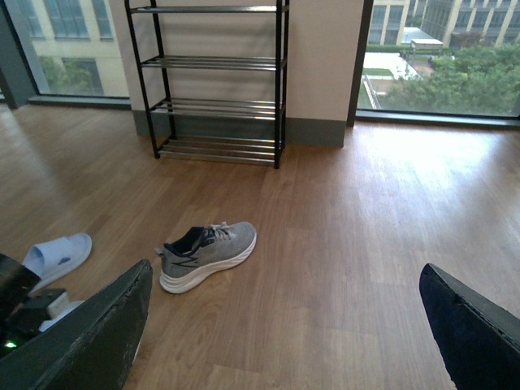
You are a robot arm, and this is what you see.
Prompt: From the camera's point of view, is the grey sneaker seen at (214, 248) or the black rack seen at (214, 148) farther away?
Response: The more distant is the black rack.

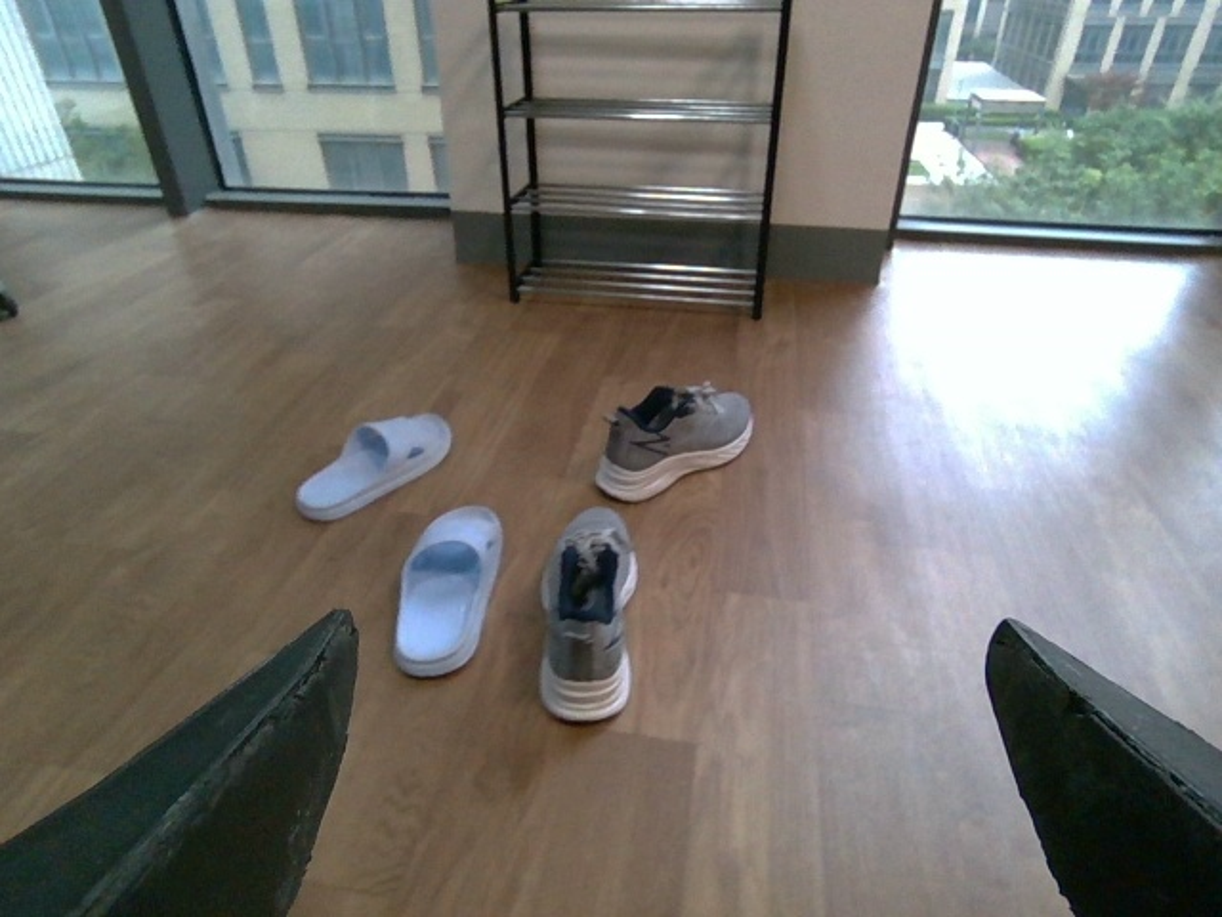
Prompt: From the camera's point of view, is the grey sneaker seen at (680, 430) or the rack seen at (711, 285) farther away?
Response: The more distant is the rack.

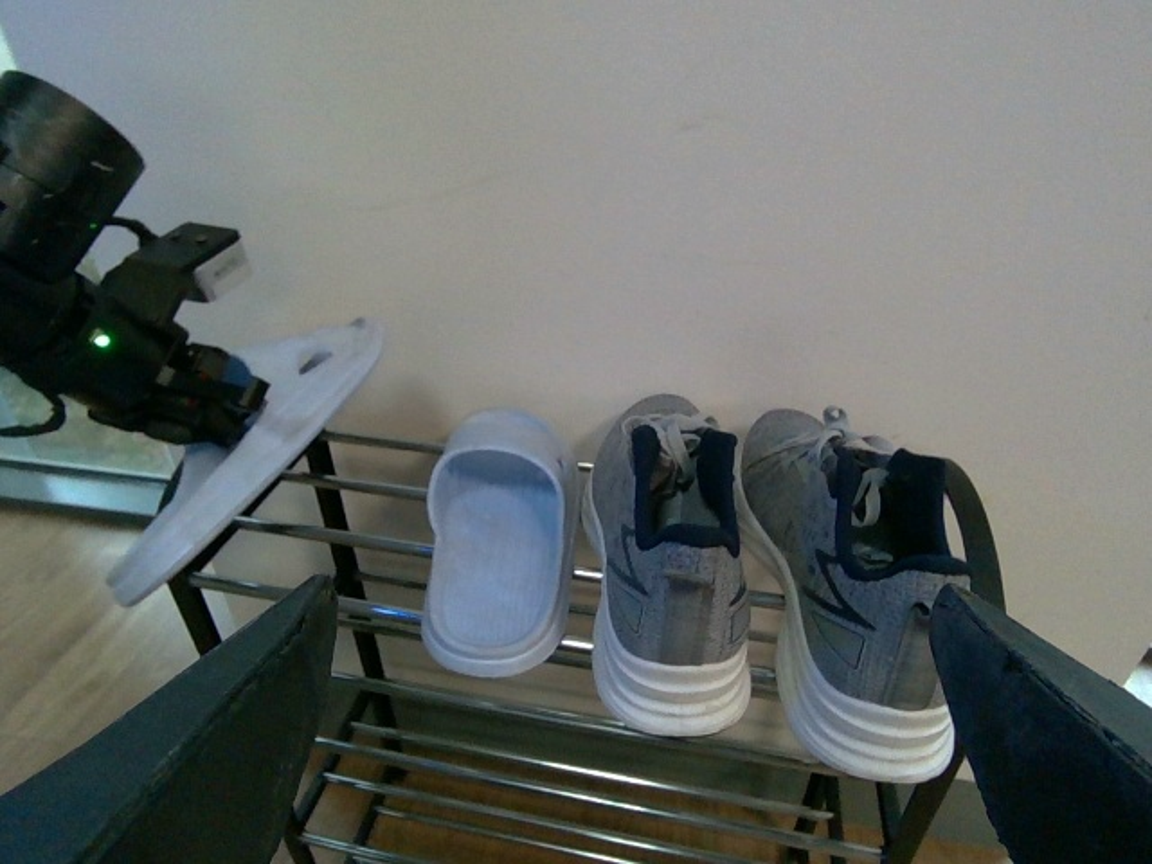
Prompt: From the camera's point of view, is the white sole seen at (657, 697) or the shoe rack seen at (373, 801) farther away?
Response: The more distant is the shoe rack.

